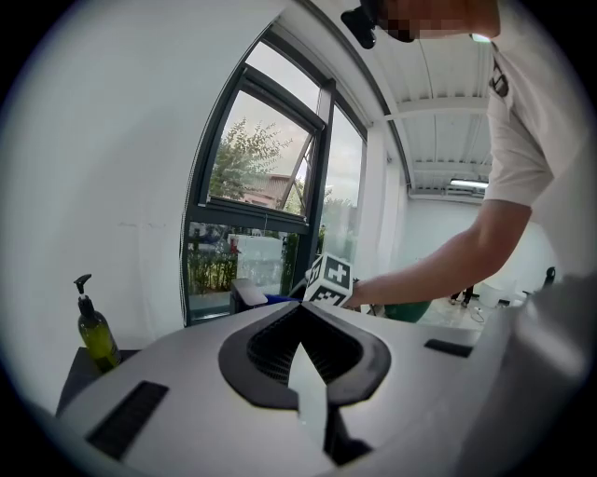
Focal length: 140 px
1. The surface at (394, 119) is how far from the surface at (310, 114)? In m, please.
1.49
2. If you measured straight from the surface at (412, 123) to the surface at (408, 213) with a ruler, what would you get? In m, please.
2.62
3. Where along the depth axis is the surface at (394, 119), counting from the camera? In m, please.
1.38
